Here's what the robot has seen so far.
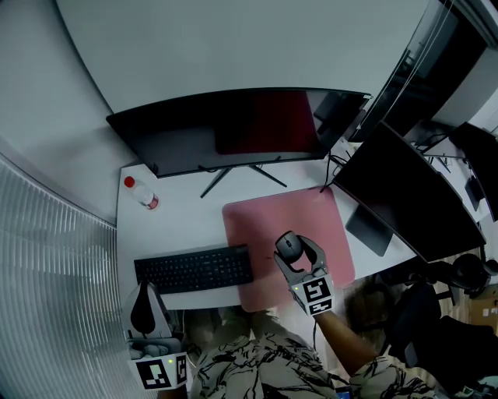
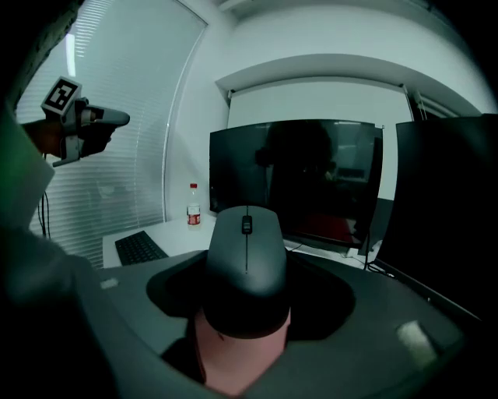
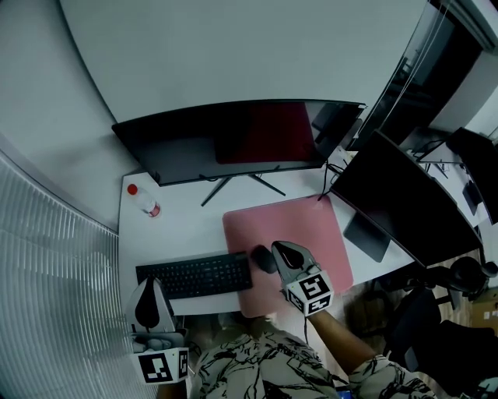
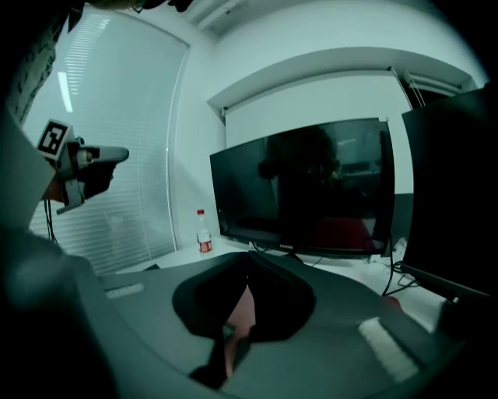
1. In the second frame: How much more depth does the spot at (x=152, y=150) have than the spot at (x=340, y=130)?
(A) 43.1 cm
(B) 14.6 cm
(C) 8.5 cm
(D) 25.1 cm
(D)
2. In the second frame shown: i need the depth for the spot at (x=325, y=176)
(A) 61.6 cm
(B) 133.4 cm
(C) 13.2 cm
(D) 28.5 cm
(D)
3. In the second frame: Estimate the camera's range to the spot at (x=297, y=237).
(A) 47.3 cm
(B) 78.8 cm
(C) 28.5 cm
(A)
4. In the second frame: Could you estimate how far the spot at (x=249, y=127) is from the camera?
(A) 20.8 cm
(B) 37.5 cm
(B)
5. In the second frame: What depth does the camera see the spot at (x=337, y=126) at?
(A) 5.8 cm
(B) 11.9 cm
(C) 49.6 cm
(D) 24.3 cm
(D)
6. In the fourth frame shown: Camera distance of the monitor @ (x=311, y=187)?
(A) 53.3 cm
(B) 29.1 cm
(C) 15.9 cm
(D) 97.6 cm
(B)
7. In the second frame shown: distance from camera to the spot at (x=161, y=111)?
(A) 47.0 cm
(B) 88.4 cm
(A)
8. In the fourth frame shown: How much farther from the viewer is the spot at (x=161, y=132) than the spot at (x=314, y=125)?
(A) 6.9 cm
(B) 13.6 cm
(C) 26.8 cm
(C)
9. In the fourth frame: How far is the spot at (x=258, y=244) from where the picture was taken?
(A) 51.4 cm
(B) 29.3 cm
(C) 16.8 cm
(A)
